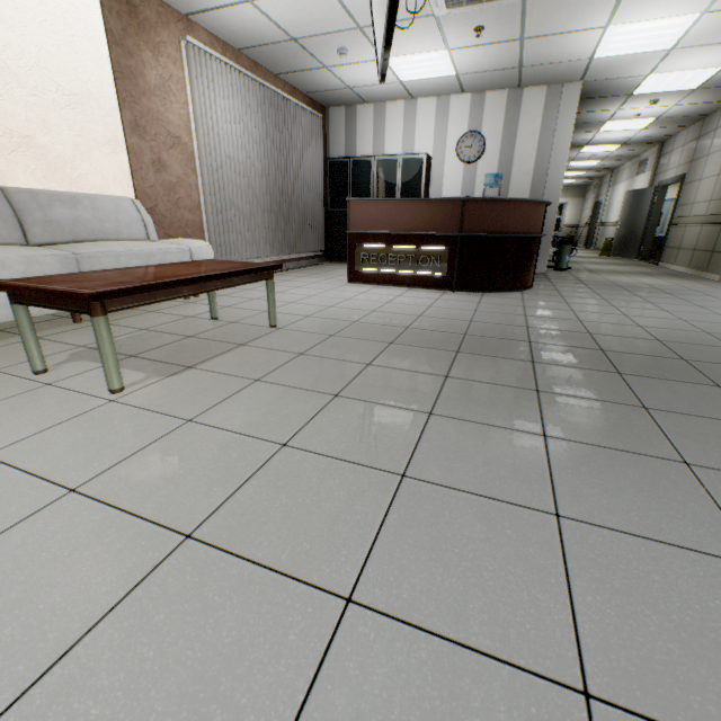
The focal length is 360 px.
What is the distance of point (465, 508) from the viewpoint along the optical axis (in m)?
1.16

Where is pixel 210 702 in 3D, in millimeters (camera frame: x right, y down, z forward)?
(-283, 643, 678)

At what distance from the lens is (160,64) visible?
172 inches

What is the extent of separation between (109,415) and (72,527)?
74 centimetres

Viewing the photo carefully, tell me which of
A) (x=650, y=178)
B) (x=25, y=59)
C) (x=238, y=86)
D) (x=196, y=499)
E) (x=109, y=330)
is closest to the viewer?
(x=196, y=499)

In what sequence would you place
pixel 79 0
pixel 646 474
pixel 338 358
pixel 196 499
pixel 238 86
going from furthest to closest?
pixel 238 86
pixel 79 0
pixel 338 358
pixel 646 474
pixel 196 499

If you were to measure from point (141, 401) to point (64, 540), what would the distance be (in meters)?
0.89

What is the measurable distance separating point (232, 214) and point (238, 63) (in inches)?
88.5

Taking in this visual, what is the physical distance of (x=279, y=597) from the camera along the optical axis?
87cm

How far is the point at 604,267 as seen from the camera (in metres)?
8.79

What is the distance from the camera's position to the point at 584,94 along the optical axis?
22.7ft

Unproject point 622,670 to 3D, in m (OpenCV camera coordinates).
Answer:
(0.54, 0.64, 0.74)

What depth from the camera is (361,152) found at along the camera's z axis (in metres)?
8.09

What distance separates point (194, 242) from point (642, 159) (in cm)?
1478

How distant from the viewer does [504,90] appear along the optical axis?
6.80 meters

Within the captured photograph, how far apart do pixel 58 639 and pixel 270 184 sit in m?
6.87

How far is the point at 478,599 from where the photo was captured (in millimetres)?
874

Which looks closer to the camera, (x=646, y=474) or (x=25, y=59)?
(x=646, y=474)

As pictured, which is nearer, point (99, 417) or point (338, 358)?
point (99, 417)

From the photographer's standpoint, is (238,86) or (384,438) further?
(238,86)

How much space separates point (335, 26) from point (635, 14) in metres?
3.67

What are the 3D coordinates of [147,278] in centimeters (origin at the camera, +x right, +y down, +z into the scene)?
(-123, -47, 208)

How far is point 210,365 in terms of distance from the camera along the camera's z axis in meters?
2.28
